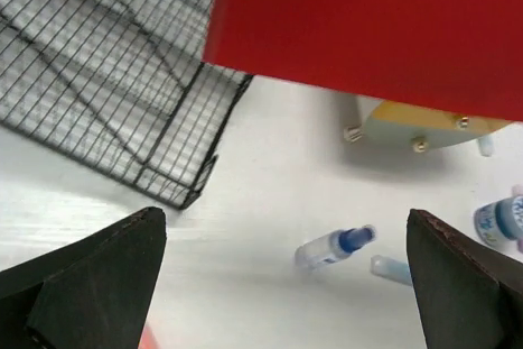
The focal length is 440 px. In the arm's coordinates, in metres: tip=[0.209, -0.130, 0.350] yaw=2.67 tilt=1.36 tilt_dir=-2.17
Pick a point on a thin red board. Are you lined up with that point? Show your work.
Thin red board: pixel (470, 5)
Where the gripper would land, going straight down: (117, 318)
Error right in the picture ≈ 0.096 m
Error up in the picture ≈ 0.129 m
Picture right, in the arm's axes = (cos(yaw), sin(yaw)) = (cos(2.67), sin(2.67)) = (-0.891, 0.454)
Picture up, in the arm's axes = (-sin(yaw), cos(yaw)) = (-0.454, -0.891)
Move = error right × picture right + error up × picture up = 0.096 × (-0.891, 0.454) + 0.129 × (-0.454, -0.891) = (-0.144, -0.071) m
Goal = tip + move = (0.209, -0.130) + (-0.144, -0.071) = (0.065, -0.201) m
Distance to move = √((-0.144)² + (-0.071)²) = 0.161 m
Lined up (within 0.02 m)? 0.161 ≥ 0.02, so no
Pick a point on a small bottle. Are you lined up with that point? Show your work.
Small bottle: pixel (336, 246)
Where the gripper would land, going straight down: (117, 318)
Error right in the picture ≈ 0.186 m
Error up in the picture ≈ 0.075 m
Picture right, in the arm's axes = (cos(yaw), sin(yaw)) = (cos(2.67), sin(2.67)) = (-0.891, 0.454)
Picture up, in the arm's axes = (-sin(yaw), cos(yaw)) = (-0.454, -0.891)
Move = error right × picture right + error up × picture up = 0.186 × (-0.891, 0.454) + 0.075 × (-0.454, -0.891) = (-0.200, 0.018) m
Goal = tip + move = (0.209, -0.130) + (-0.200, 0.018) = (0.009, -0.112) m
Distance to move = √((-0.200)² + 0.018²) = 0.201 m
Lined up (within 0.02 m)? 0.201 ≥ 0.02, so no
